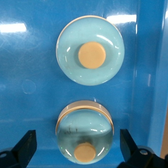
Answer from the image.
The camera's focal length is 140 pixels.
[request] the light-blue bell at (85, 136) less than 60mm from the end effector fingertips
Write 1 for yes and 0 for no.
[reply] 1
